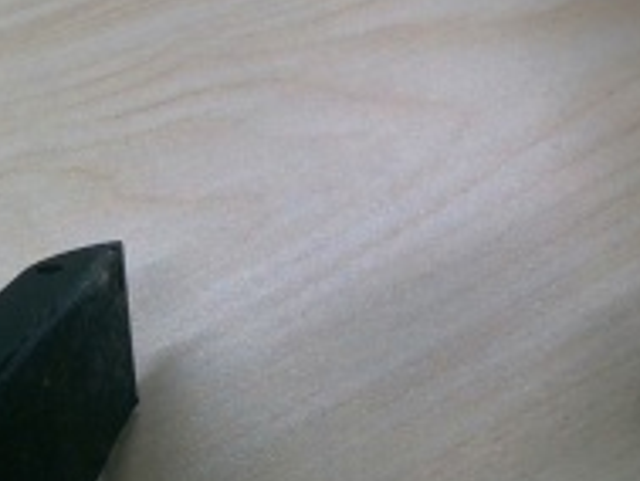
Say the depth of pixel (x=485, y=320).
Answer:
0.107 m
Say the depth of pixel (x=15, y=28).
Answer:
0.140 m
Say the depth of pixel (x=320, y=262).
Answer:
0.113 m
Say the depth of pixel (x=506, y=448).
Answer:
0.097 m
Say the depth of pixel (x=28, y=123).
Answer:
0.129 m
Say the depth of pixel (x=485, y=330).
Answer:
0.106 m
